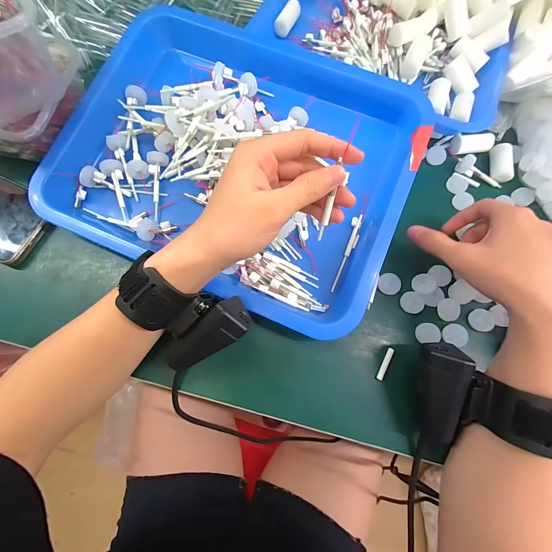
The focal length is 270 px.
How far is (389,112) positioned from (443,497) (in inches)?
13.95

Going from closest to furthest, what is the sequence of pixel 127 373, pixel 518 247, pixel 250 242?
pixel 250 242 → pixel 518 247 → pixel 127 373

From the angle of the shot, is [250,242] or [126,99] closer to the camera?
[250,242]

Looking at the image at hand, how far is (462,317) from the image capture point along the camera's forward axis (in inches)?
10.73

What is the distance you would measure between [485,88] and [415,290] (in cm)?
24.3

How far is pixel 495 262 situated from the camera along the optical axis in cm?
20.1

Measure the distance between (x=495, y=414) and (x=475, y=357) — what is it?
7.7 centimetres

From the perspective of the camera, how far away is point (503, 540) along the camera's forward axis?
0.184 metres

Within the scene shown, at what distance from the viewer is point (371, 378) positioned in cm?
25.1

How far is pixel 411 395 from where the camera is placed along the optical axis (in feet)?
0.800

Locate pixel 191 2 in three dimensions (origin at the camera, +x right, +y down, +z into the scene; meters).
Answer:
(-0.113, -0.369, 0.357)

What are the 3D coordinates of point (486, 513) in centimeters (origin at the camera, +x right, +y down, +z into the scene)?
(14.4, 16.2, 19.0)

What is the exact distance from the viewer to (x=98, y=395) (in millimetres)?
209

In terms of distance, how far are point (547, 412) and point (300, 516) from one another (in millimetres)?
357

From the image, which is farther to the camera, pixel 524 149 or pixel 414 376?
pixel 524 149

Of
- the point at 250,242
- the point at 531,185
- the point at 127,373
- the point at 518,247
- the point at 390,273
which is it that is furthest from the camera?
the point at 531,185

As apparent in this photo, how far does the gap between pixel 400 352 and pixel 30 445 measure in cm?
30.0

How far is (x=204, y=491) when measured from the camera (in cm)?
38.9

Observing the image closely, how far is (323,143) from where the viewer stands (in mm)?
178

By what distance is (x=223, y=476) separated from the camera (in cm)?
41.6

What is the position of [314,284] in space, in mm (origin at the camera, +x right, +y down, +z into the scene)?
(38, 8, 266)

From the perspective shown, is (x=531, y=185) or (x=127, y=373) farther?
(x=531, y=185)

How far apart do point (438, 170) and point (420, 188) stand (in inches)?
1.01
